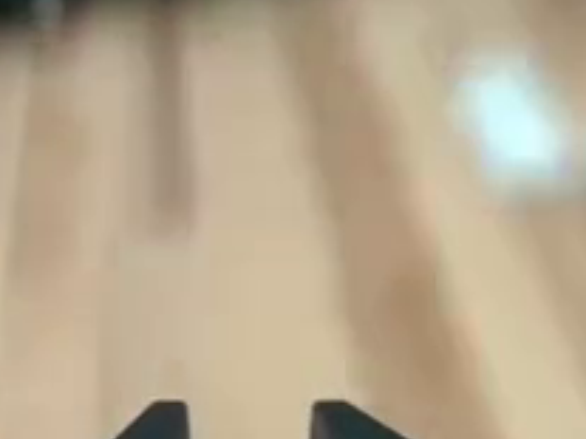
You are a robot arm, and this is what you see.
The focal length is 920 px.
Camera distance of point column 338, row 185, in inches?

Roughly 16.8 inches

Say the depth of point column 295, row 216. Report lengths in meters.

Roughly 0.413 meters

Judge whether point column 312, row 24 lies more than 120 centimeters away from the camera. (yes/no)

No

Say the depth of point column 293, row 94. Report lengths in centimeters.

Roughly 48.7 centimeters

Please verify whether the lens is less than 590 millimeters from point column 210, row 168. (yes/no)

Yes

